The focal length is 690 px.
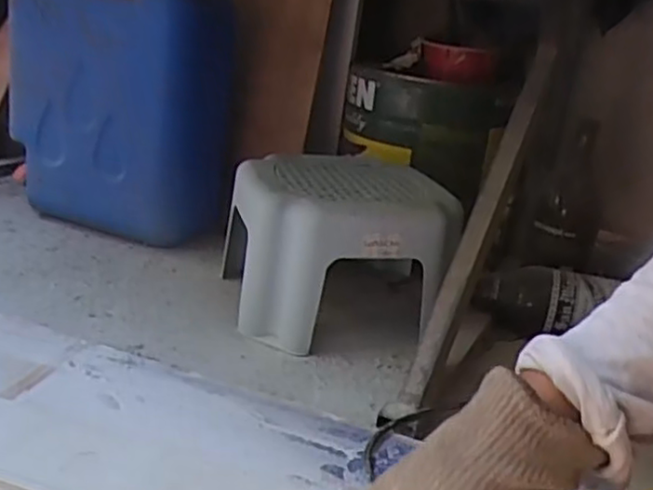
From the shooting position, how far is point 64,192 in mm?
1079

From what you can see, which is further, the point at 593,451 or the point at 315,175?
the point at 315,175

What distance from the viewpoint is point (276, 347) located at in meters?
0.805

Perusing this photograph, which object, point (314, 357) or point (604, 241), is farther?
point (604, 241)

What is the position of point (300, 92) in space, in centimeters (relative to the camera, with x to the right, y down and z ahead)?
(-4.6, -27.1, 122.0)

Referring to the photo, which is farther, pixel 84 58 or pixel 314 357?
pixel 84 58

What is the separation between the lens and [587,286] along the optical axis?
0.858 m

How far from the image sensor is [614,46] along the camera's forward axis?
100.0 cm

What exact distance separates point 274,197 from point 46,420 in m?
0.332

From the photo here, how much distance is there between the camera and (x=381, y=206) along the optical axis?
2.669 feet

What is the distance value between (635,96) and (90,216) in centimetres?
86.6

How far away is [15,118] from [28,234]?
17.5 centimetres

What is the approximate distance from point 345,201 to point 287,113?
0.490m

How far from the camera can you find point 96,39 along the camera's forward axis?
39.84 inches

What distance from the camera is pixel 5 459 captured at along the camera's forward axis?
539mm

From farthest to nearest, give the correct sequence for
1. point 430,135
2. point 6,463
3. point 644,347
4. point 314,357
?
point 430,135
point 314,357
point 6,463
point 644,347

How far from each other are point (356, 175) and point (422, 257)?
0.597 ft

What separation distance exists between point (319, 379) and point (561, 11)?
59.4cm

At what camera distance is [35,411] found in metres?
0.613

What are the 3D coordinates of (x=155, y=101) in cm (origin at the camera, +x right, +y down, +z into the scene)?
(-28.1, -23.7, 112.9)

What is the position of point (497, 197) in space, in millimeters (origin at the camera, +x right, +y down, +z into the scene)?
(194, -53, 778)

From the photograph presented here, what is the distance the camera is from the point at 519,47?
43.97 inches

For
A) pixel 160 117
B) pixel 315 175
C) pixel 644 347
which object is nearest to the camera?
pixel 644 347
